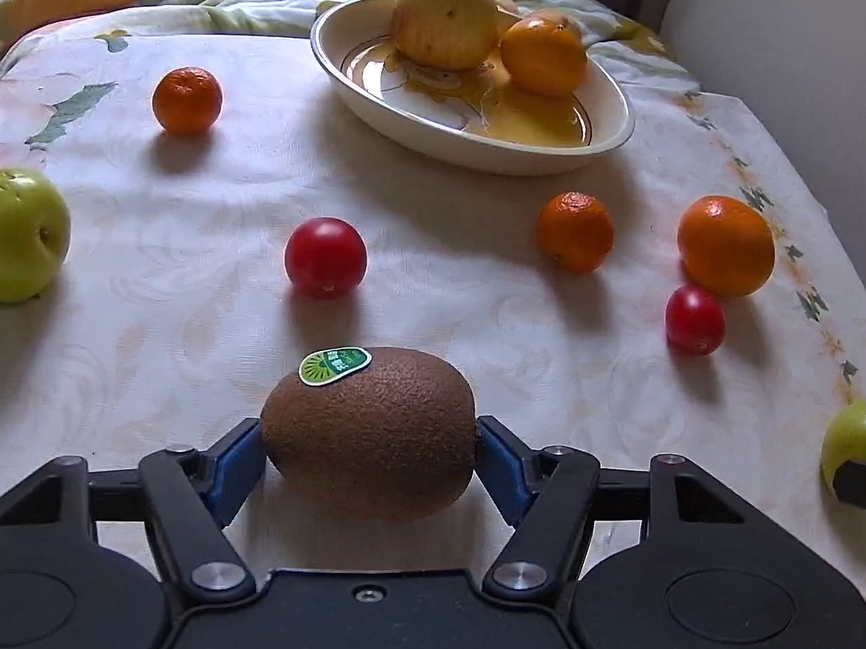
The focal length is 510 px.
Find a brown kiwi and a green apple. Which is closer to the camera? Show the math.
Brown kiwi: pixel (369, 434), depth ≈ 12.2 cm
Green apple: pixel (9, 235), depth ≈ 15.1 cm
Compare the depths: 12.2 < 15.1
Closer to the camera: brown kiwi
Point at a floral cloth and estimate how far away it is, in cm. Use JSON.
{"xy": [163, 314], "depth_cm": 18.5}
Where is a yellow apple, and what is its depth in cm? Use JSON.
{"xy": [445, 22], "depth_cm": 26.8}
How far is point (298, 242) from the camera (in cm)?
18.5
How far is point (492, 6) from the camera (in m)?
0.275
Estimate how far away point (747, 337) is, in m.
0.219
